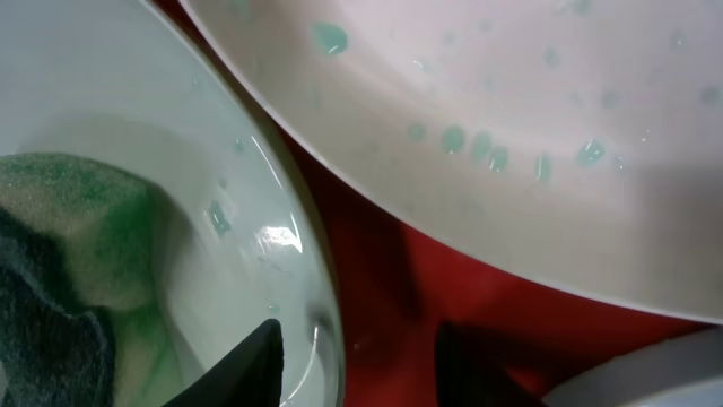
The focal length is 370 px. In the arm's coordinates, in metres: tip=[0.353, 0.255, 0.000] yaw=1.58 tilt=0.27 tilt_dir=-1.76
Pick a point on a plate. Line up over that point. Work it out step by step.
Plate: pixel (515, 118)
Where the gripper would land: (363, 321)
Offset right in the image ~ 0.030 m
Offset up in the image ~ 0.057 m
Image right, in the arm's axes = (cos(yaw), sin(yaw)) = (cos(1.58), sin(1.58)) = (-0.009, 1.000)
Image up, in the arm's axes = (-sin(yaw), cos(yaw)) = (-1.000, -0.009)
Move = offset right * image right + offset up * image up = 0.030 * (-0.009, 1.000) + 0.057 * (-1.000, -0.009) = (-0.057, 0.029) m
Goal = tip + move = (0.353, 0.255) + (-0.057, 0.029) = (0.296, 0.284) m
Distance to move = sqrt((-0.057)**2 + 0.029**2) = 0.064 m
Already lined up (within 0.02 m)? 0.064 >= 0.02, so no
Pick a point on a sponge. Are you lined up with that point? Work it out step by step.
Sponge: pixel (88, 355)
Where the gripper would land: (363, 321)
Offset right in the image ~ -0.072 m
Offset up in the image ~ -0.010 m
Image right, in the arm's axes = (cos(yaw), sin(yaw)) = (cos(1.58), sin(1.58)) = (-0.009, 1.000)
Image up, in the arm's axes = (-sin(yaw), cos(yaw)) = (-1.000, -0.009)
Move = offset right * image right + offset up * image up = -0.072 * (-0.009, 1.000) + (-0.010) * (-1.000, -0.009) = (0.011, -0.072) m
Goal = tip + move = (0.353, 0.255) + (0.011, -0.072) = (0.364, 0.183) m
Distance to move = sqrt(0.011**2 + (-0.072)**2) = 0.073 m
Lined up (within 0.02 m)? 0.073 >= 0.02, so no
